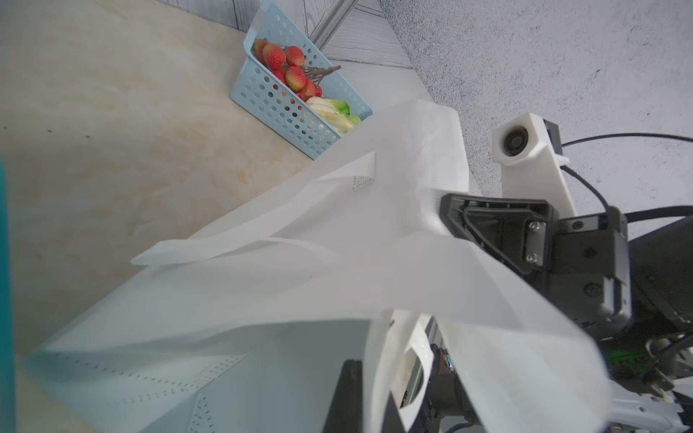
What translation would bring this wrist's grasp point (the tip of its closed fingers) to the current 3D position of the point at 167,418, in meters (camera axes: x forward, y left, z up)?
(0.093, 0.146, -0.090)

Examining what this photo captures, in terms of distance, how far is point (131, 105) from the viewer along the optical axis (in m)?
0.270

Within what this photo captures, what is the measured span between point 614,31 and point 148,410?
834 millimetres

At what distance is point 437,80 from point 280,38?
36.4 cm

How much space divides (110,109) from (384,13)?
573 mm

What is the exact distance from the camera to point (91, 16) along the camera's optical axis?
10.82 inches

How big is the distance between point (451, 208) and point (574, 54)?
597 mm

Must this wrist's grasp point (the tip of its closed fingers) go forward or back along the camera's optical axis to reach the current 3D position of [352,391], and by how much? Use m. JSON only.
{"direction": "back", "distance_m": 0.022}

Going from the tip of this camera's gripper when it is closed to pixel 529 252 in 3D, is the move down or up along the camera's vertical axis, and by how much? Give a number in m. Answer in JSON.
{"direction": "up", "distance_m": 0.036}

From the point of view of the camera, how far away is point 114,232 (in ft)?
0.713

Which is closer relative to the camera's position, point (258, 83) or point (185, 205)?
point (185, 205)

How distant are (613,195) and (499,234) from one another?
0.564m

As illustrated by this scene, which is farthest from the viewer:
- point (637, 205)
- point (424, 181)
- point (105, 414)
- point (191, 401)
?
point (637, 205)

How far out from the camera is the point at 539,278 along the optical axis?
14.4 cm

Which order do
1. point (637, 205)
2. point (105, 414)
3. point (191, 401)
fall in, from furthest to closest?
point (637, 205) > point (191, 401) > point (105, 414)

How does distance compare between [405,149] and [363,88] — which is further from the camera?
[363,88]

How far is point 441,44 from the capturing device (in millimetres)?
556

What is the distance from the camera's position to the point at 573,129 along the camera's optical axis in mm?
504

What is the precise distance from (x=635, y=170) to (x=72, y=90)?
0.873 metres

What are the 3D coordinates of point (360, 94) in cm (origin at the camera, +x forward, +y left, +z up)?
(62.5, -2.0, 32.1)

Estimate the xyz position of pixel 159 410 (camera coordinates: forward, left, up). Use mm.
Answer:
(182, 147, -130)

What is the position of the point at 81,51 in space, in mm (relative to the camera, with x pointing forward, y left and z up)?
(254, 285, 172)

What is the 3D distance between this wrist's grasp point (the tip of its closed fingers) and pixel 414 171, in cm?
10.5

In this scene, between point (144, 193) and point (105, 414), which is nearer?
point (105, 414)

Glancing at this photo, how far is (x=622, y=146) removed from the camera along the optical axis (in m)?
0.483

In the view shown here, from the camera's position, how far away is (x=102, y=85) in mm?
256

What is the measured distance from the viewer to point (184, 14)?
0.381 metres
